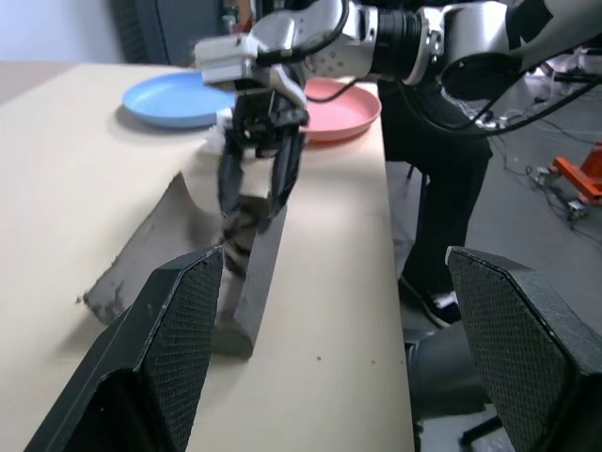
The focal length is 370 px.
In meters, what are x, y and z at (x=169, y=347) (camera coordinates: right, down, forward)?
(-0.024, 0.022, 0.067)

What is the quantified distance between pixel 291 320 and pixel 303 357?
0.101 feet

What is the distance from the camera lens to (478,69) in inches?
12.80

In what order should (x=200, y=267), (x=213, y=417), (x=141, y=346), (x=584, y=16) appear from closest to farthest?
(x=141, y=346), (x=200, y=267), (x=213, y=417), (x=584, y=16)

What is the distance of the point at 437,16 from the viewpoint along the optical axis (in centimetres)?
33.2

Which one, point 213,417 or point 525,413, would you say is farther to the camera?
point 213,417

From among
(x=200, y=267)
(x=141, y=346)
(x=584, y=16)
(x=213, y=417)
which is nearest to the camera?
(x=141, y=346)

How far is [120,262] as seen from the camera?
26.7cm

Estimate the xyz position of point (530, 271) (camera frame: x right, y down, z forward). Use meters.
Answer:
(0.048, 0.009, 0.077)

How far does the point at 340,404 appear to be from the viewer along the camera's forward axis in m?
0.224

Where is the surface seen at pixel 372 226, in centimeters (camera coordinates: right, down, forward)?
(7.0, -0.1, 35.8)

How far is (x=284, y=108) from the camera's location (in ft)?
0.975

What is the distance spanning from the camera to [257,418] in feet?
0.709

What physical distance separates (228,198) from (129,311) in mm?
249

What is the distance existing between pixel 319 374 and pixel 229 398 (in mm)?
58

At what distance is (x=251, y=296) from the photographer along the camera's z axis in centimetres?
25.0

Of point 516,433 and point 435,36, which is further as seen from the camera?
point 435,36

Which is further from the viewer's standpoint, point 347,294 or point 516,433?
point 347,294

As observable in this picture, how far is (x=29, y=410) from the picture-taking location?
0.218 m

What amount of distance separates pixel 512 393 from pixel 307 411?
0.561 feet

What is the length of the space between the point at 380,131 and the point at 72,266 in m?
0.412

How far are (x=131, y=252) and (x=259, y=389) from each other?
0.135m

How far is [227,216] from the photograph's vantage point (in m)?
0.316
